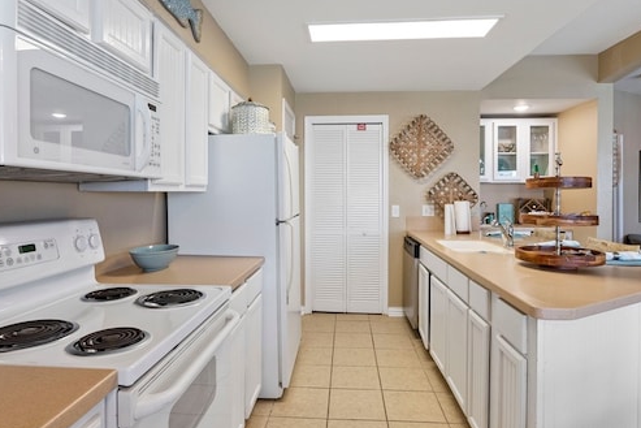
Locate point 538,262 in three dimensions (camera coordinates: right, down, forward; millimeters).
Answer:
(1069, 235, 1797)

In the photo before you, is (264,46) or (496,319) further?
(264,46)

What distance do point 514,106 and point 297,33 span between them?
2774mm

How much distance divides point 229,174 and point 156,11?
0.88 m

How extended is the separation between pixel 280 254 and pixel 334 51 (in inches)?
65.6

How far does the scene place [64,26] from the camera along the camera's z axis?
1019mm

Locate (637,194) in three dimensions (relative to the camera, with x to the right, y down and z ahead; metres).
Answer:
(4.09, -0.25, 4.75)

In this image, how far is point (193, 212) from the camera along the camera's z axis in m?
2.15

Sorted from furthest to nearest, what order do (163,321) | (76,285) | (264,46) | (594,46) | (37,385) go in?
1. (594,46)
2. (264,46)
3. (76,285)
4. (163,321)
5. (37,385)

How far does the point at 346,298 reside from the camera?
3.94m

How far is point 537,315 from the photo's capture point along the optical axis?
122 cm

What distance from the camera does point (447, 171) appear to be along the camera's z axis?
383 centimetres

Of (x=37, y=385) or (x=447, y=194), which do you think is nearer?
(x=37, y=385)

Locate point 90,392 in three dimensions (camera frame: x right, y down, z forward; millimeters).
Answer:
(-438, 338, 686)

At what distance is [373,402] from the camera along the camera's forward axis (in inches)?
88.5

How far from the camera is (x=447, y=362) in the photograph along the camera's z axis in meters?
2.27

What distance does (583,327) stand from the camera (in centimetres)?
132

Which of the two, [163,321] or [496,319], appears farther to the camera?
[496,319]

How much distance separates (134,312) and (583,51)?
445 cm

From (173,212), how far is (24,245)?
1.03m

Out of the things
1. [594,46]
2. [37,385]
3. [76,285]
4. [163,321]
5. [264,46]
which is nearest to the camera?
[37,385]

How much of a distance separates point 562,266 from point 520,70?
279 cm

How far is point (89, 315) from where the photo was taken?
112 cm
